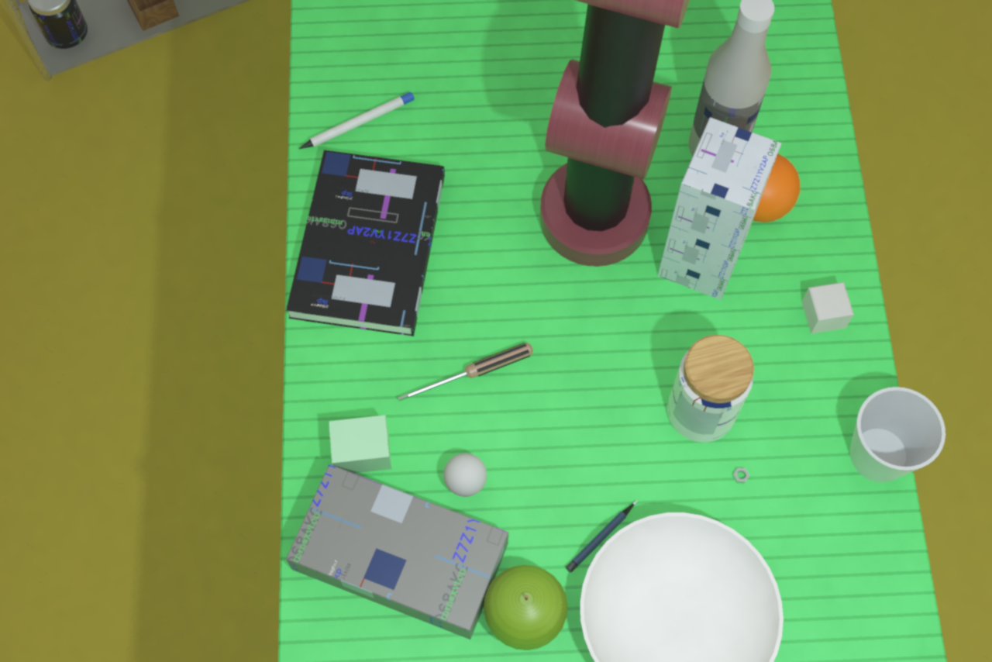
Quick one: depth of the bottle near (736, 74)? Answer in a sentence.
=> It's 1.24 metres away.
Quick one: depth of the ball near (465, 474)? Answer in a sentence.
=> It's 1.21 metres away.
Quick one: depth of point (775, 363)? Answer in a sentence.
=> It's 1.29 metres away.
Quick one: depth of the screwdriver near (483, 366)? Answer in a sentence.
=> It's 1.28 metres away.
Quick one: depth of the box near (716, 207)? Answer in a sentence.
=> It's 1.17 metres away.
Quick one: depth of point (566, 603)? Answer in a sentence.
=> It's 1.16 metres away.
